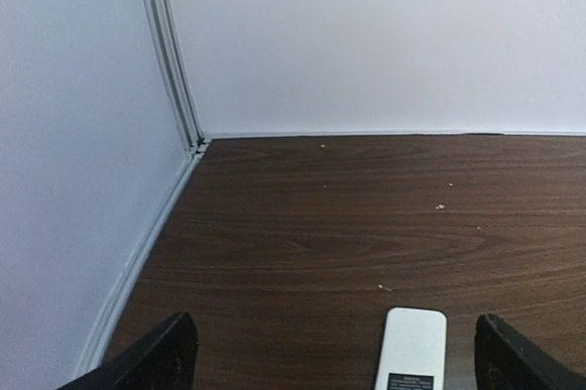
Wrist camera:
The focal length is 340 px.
**How much do the fingers need to go left or right to get in line with the dark label in meters? Round it. Just the number. Use signs: + is right.**
0.05

**How much do the fingers need to go left or right to get in line with the white remote control in meters? Round it. Just the number. Use signs: + is right.**
0.07

**Looking through the gripper camera, what's the vertical distance between the gripper's aim line and the white remote control in meters? Round it. Just the number. Positive means up.**
-0.16

**Does pointing the jaws straight at the dark label require an upward or a downward shift in the gripper camera image?**
down

**Along the direction of approach, how far does the dark label lie ahead of the tips in meters? Round it. Just the number.**
0.07

